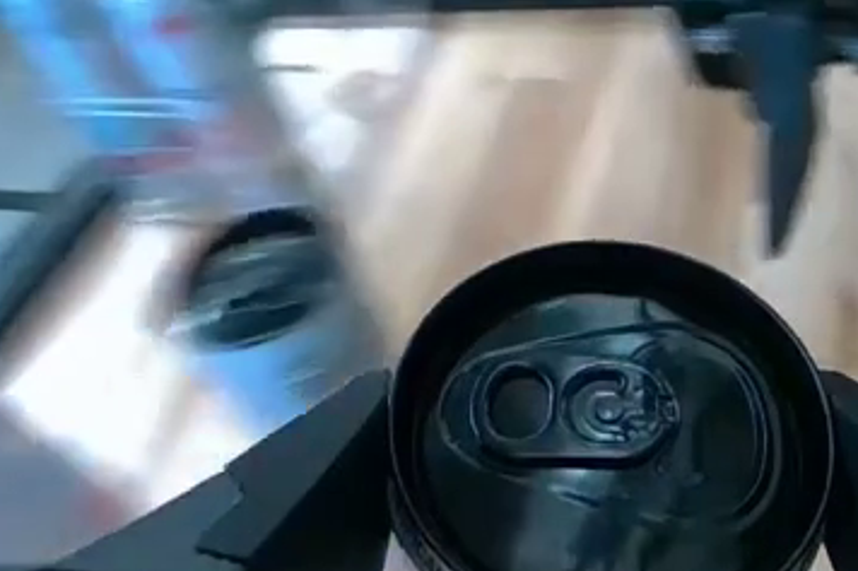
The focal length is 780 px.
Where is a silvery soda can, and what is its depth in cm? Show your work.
Location: (181, 42)
Endpoints: (160, 98), (250, 56)
Apparent size = sqrt((250 - 160)^2 + (98 - 56)^2) = 99 px
True size: about 5.2 cm
Distance from the camera = focal length * true size / apparent size = 780 * 5.2 / 99 = 41.0 cm
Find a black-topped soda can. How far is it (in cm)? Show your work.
Location: (615, 415)
Endpoints: (394, 473), (830, 473)
Apparent size = 830 - 394 = 436 px
True size: about 5.2 cm
Distance from the camera = focal length * true size / apparent size = 780 * 5.2 / 436 = 9.3 cm
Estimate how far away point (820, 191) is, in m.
0.435
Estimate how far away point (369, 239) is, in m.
0.468
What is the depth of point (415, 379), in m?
0.098
